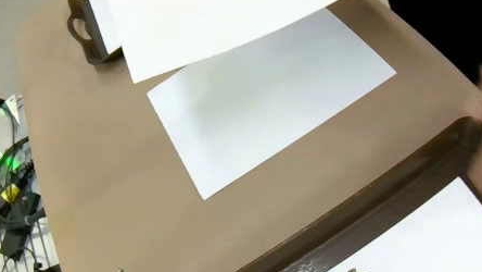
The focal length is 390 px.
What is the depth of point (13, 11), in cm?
271.9
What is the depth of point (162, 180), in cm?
51.3
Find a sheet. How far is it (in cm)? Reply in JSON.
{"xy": [238, 106], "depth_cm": 52.2}
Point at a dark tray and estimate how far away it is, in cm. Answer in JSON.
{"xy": [385, 201], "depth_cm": 40.5}
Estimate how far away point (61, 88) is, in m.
0.66
